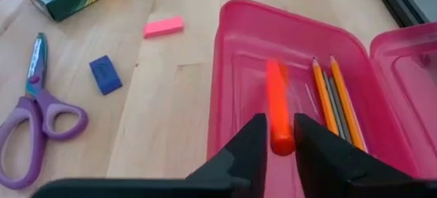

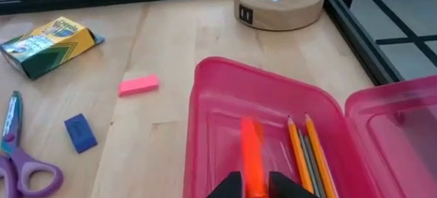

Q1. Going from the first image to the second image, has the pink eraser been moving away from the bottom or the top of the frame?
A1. the top

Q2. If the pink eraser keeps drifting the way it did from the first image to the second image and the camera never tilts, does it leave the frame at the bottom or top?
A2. bottom

